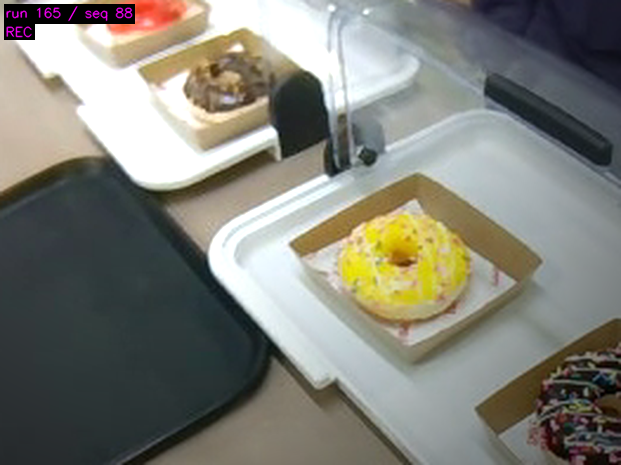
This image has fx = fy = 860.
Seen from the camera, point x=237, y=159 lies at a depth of 75.0 centimeters.
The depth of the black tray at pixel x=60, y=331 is 64.5 centimeters.
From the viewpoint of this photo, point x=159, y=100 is 85.1 centimeters away.
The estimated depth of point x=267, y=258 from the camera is 65.9 centimeters.
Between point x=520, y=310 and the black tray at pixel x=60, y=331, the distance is 35.1 centimeters.
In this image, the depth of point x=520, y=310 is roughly 60.0 centimeters.
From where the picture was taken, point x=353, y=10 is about 63.0 centimeters away.
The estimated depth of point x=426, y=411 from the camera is 54.1 centimeters.
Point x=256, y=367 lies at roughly 58.3 centimeters from the camera.
